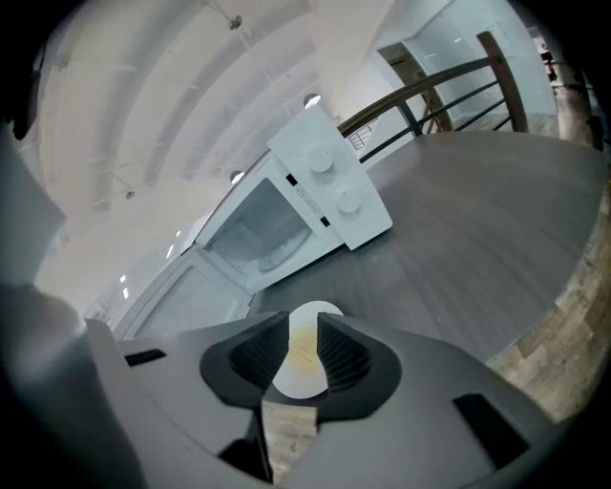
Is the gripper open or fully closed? The gripper is partly open, with a narrow gap between its two black fingers.
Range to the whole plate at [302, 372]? The distance from the camera to the whole plate at [302, 372] is 0.172 m.
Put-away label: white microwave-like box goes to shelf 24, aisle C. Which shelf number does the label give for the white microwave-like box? The label says it goes on shelf 24.
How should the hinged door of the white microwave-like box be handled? Push it gently by its outer edge so that it swings on its hinge without tipping or dragging the box.
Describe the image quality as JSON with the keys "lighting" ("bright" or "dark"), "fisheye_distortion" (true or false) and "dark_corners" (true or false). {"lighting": "bright", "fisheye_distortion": true, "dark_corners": true}
